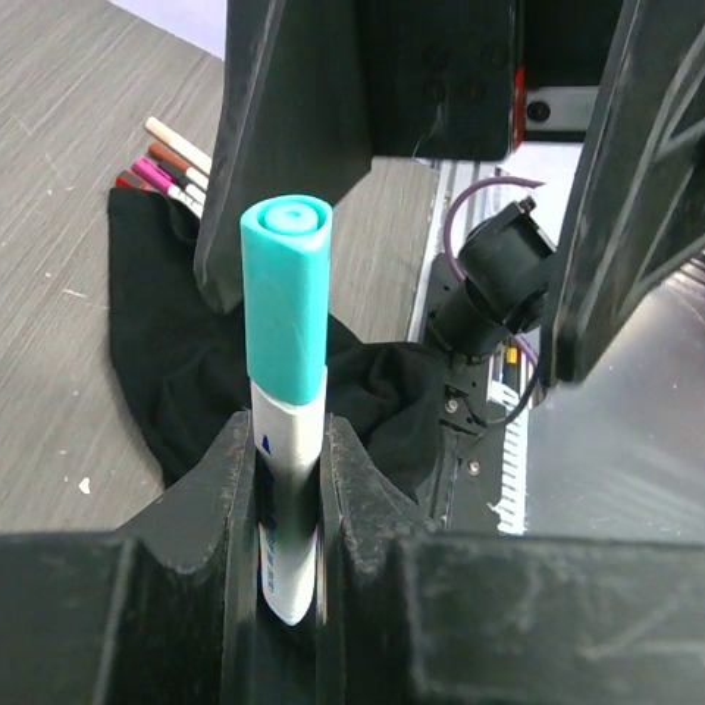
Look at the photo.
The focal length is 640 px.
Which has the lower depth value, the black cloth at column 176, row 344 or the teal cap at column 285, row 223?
The teal cap
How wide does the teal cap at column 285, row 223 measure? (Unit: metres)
0.012 metres
